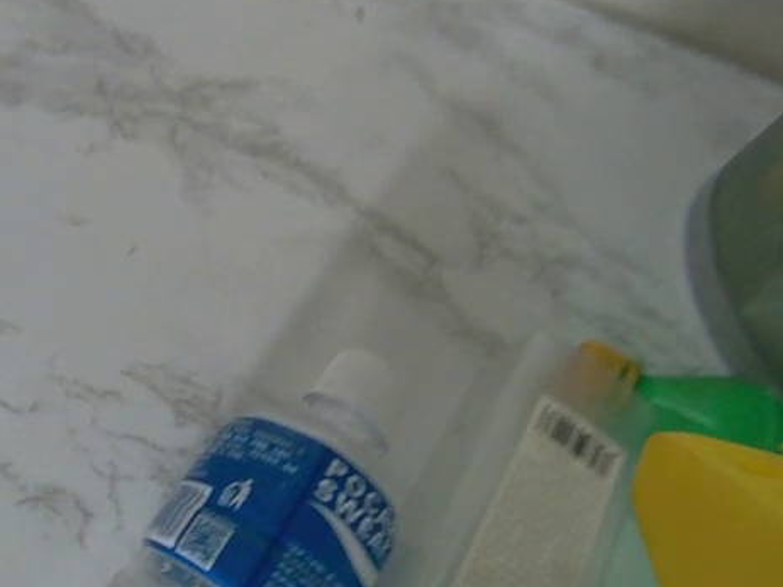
**Suppose the blue label @ (272, 516) gets bumped rightward in the photo. Does that move it toward the centre?
[A] yes
[B] no**
[A]

**Suppose two grippers wait at opposite side edges of the image. Which one, left or right, has the shorter reach to the blue label @ (272, 516)?
[A] right
[B] left**
[B]

